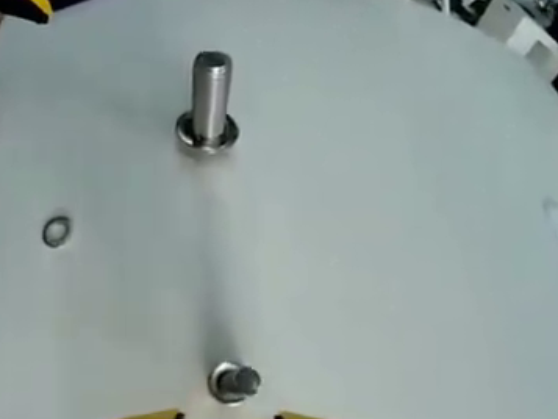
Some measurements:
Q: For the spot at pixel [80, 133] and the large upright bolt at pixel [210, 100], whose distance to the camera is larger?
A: It's the spot at pixel [80, 133].
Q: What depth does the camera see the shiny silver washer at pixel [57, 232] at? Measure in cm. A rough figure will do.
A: That's 15 cm.
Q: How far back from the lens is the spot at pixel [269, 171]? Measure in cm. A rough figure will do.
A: 20 cm from the camera.
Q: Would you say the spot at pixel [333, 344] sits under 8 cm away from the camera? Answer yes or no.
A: No.
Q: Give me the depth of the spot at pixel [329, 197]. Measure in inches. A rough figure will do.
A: 8 in, roughly.
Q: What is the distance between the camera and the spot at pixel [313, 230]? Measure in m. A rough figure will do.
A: The spot at pixel [313, 230] sits about 0.19 m away.
